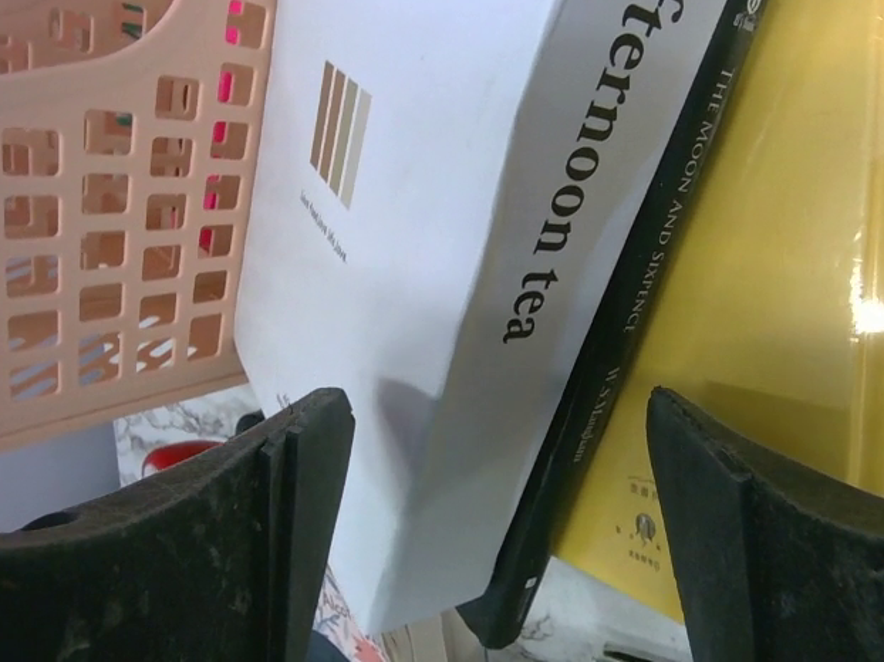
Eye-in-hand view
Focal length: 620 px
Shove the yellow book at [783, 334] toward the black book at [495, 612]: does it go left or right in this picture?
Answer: left
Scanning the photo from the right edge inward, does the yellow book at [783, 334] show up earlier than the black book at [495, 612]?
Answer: yes
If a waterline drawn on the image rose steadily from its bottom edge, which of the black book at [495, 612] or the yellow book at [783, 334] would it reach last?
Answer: the yellow book
